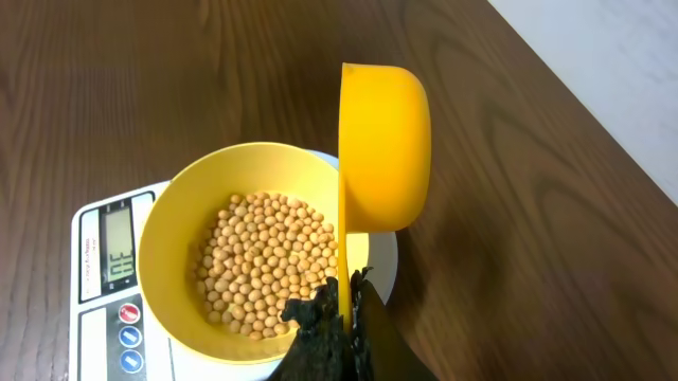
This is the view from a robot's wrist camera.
**In this image, which is closer: the scoop seen at (384,148) or the spot at (175,196)?
A: the spot at (175,196) B: the scoop seen at (384,148)**
B

**Find the depth of the spot at (552,35).
A: 37 cm B: 64 cm C: 22 cm**
A

**Can you tell if the spot at (470,297) is closer to the camera than the spot at (574,137)?
A: Yes B: No**
A

**Who is nearer to the camera, the spot at (138,46) or the spot at (555,232)?
A: the spot at (138,46) B: the spot at (555,232)**
B

**i need the depth for the spot at (183,110)
A: 32 cm B: 20 cm**
A

**Measure the spot at (552,35) to the scoop seen at (384,148), straight line.
A: 39 cm B: 79 cm**
A

